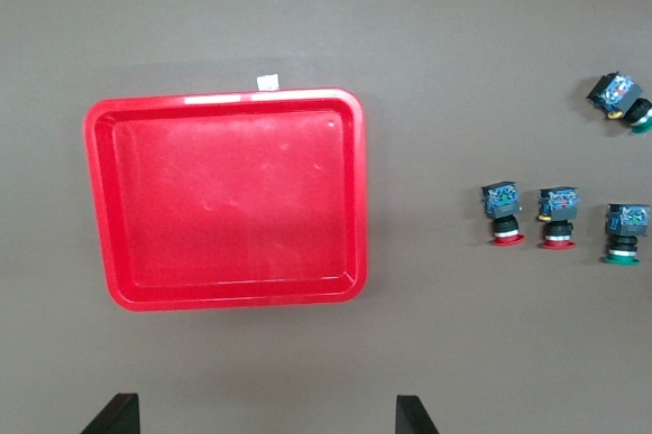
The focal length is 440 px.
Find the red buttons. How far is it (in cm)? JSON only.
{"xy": [504, 210], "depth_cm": 53.5}
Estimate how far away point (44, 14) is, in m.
0.502
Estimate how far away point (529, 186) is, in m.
0.559
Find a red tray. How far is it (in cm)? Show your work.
Pixel: (226, 191)
Endpoints: (94, 206), (366, 193)
Size in the image = √((366 − 94)² + (206 − 193)²) = 272 px
Physical size ≈ 32.9 cm
Distance = focal length × physical size / size in the image = 440 × 32.9 / 272 = 53.2 cm
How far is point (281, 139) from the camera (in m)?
0.537
